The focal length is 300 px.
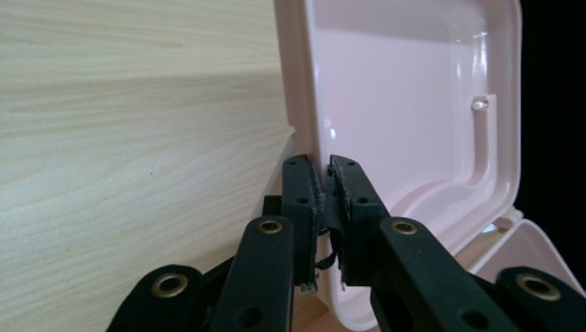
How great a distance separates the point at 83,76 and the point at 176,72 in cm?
7.6

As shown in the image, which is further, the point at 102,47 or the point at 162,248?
the point at 102,47

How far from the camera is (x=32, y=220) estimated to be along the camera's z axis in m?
0.18

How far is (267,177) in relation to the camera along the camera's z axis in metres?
0.28

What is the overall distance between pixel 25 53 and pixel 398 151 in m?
0.29

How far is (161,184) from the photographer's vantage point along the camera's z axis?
0.764ft

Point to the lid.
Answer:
(415, 104)

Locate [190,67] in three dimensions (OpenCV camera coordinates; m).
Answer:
(-0.103, -0.099, 0.299)

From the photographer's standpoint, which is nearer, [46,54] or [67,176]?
[67,176]

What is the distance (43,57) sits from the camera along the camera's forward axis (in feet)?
0.76

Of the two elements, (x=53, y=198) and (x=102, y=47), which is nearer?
(x=53, y=198)

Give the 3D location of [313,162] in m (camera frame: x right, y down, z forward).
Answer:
(0.008, -0.001, 0.120)

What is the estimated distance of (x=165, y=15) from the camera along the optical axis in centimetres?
31.3

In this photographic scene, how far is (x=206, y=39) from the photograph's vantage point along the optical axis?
32.7 cm

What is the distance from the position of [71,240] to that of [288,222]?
18.5 centimetres

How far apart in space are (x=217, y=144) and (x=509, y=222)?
0.25 meters

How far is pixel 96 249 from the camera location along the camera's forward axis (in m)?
0.19

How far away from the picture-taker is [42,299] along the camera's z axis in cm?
17.0
